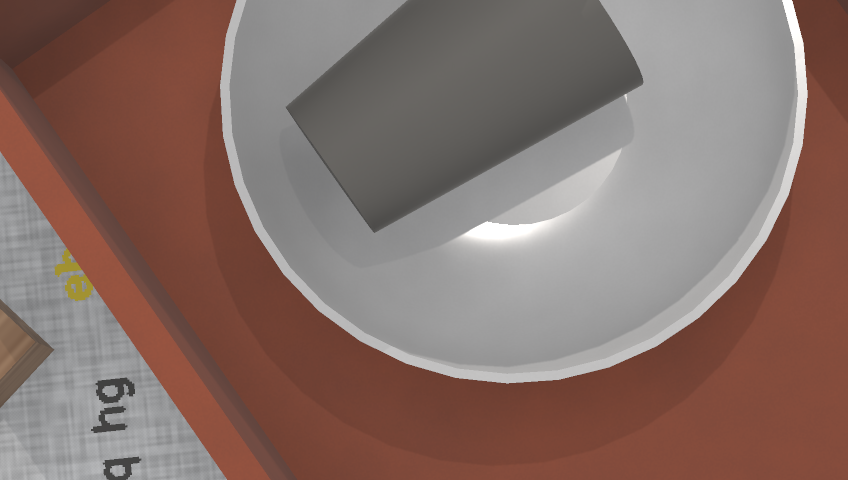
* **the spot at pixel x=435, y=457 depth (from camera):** 99 cm
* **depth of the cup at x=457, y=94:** 93 cm
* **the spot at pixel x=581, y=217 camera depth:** 99 cm
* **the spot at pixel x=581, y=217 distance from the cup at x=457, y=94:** 8 cm
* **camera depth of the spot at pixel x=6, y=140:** 89 cm
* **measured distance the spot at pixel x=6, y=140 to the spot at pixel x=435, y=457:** 19 cm
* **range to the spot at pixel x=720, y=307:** 99 cm
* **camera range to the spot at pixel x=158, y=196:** 100 cm
